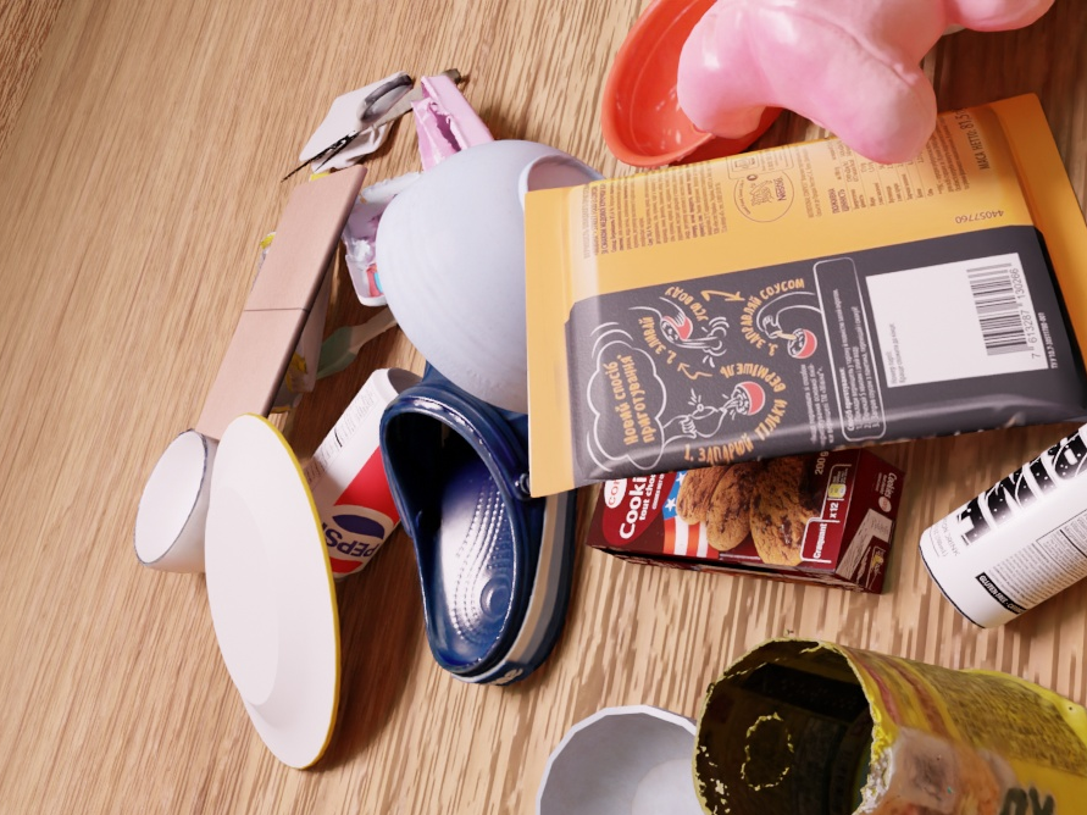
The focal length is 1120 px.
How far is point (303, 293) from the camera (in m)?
0.857
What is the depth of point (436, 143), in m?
0.699
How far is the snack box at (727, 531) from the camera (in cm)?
49.5
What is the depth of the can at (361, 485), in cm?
71.4
